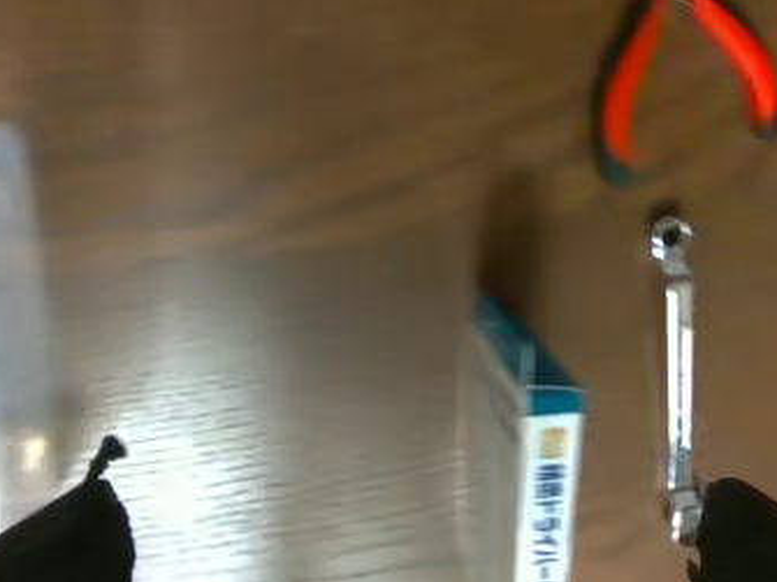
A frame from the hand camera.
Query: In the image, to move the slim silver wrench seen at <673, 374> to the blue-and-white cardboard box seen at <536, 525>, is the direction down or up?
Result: down
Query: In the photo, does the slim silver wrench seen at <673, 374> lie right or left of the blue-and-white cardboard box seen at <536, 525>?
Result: right
